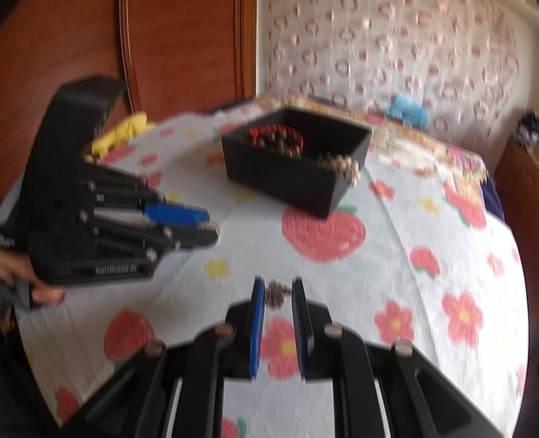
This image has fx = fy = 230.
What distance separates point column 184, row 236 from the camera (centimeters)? Estimated at 16.3 centimeters.
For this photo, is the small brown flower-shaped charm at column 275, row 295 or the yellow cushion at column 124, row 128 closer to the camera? The small brown flower-shaped charm is closer.
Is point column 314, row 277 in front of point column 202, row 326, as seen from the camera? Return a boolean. False
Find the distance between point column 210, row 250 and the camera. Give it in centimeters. Roughly 19.2 centimeters.
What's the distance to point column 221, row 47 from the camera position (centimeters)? Close to 97.6 centimeters.
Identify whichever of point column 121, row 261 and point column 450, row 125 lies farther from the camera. Probably point column 450, row 125.
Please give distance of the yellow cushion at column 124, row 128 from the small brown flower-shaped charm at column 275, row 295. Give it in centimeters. It's about 68.6 centimeters.
